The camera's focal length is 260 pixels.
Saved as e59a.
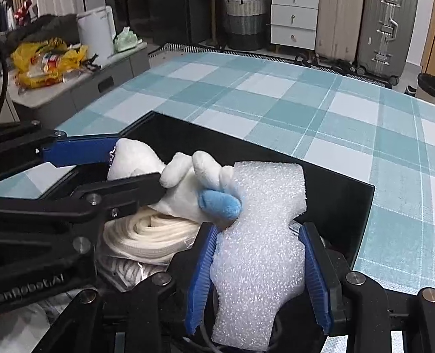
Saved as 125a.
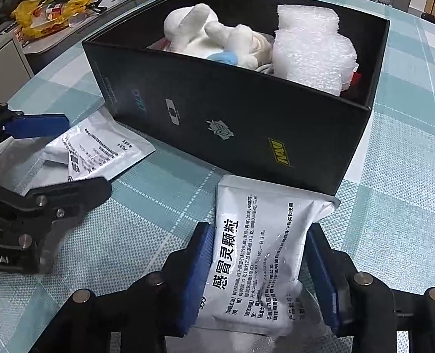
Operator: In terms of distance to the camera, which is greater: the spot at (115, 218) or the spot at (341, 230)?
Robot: spot at (115, 218)
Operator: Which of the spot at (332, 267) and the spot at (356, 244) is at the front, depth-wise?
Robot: spot at (332, 267)
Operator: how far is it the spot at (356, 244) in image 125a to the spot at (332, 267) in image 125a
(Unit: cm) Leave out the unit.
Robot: 5.1
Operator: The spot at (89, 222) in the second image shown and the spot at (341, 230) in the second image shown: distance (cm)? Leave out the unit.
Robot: 14.9
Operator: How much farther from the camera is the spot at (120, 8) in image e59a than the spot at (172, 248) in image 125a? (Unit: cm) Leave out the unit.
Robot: 225.2
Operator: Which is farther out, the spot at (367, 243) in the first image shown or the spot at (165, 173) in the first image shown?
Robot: spot at (367, 243) in the first image shown
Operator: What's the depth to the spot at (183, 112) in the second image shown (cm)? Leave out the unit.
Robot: 13.7
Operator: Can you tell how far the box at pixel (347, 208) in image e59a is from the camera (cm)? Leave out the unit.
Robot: 13.8
